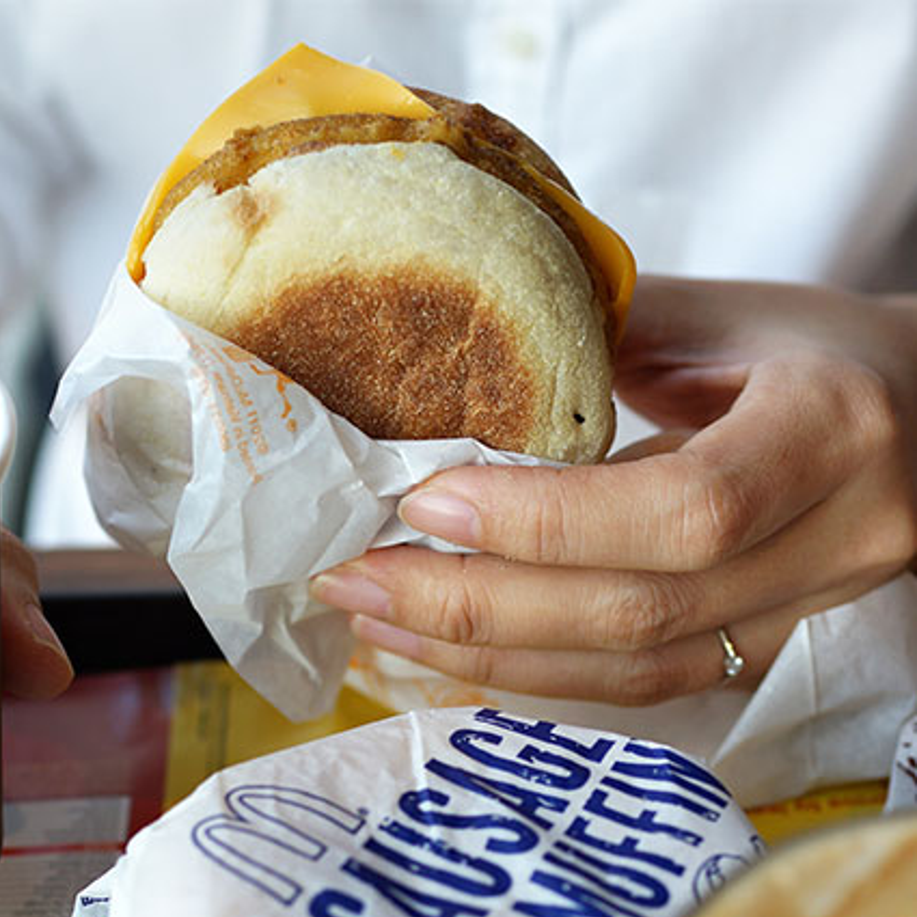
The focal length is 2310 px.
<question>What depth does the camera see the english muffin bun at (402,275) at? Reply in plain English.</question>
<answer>Estimated at 45.4 centimeters.</answer>
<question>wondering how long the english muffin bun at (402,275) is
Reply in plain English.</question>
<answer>That's around 9.3 centimeters.</answer>
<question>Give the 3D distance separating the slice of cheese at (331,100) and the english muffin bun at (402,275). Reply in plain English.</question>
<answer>roughly 4.8 centimeters</answer>
